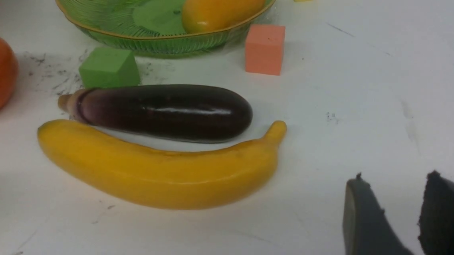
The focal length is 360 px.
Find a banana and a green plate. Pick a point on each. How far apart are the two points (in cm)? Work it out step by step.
Banana: pixel (163, 179), depth ≈ 23.0 cm
Green plate: pixel (121, 2), depth ≈ 45.5 cm
Difference in the image plane ≈ 21.3 cm
Depth difference = 45.5 - 23.0 = 22.5 cm
Distance = √(difference in the image plane² + depth difference²) = √(21.3² + 22.5²) = 31.0 cm
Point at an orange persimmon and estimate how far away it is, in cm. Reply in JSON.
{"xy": [5, 66], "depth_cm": 30.2}
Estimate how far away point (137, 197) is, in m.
0.24
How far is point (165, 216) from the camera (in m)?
0.25
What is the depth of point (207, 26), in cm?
35.9
